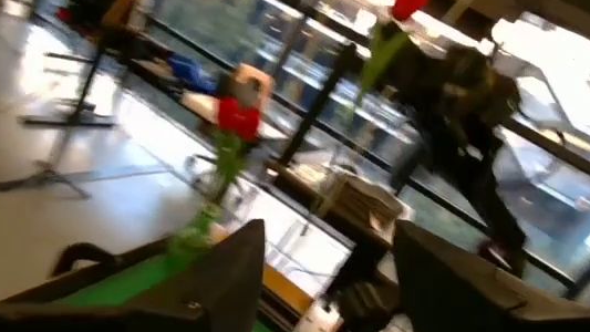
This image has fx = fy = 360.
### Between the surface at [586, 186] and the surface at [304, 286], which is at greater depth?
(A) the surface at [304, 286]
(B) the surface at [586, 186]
B

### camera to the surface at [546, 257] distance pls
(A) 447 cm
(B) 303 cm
B

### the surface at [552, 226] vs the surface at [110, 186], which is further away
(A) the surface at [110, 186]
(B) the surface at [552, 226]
B

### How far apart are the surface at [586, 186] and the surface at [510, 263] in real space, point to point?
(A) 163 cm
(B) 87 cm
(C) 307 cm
C

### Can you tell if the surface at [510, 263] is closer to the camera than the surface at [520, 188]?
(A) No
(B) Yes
B

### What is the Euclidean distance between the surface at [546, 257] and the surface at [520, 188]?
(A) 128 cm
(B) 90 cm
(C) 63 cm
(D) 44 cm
C

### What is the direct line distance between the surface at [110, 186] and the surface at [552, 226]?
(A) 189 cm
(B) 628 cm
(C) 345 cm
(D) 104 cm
C

